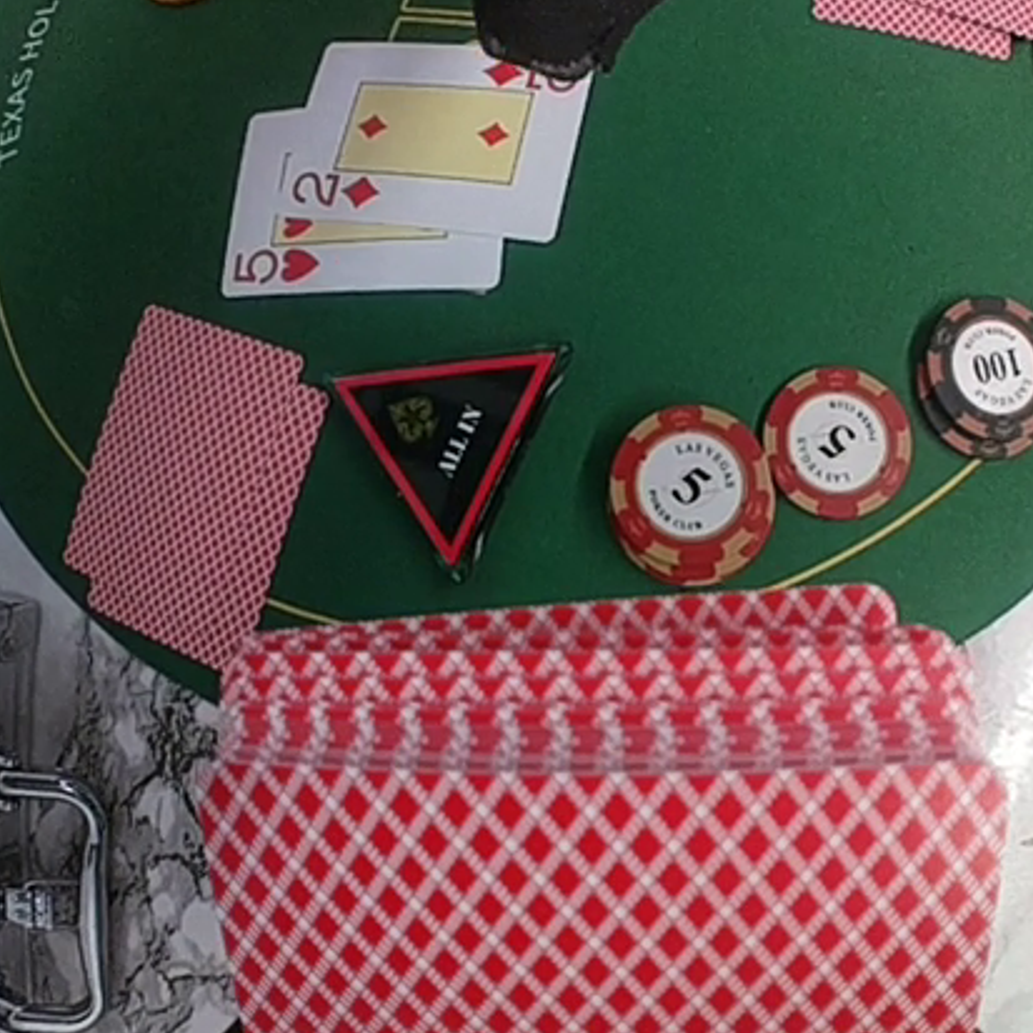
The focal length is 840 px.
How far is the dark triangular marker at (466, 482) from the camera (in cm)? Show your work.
True size ≈ 5.1 cm
Endpoints: (450, 363), (477, 556)
Size in pixels = √((477 - 450)² + (556 - 363)²) = 195 px
Depth = focal length × true size / size in pixels = 840 × 5.1 / 195 = 22.0 cm
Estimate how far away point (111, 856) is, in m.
0.244
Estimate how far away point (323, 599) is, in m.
0.230
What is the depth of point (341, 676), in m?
0.065
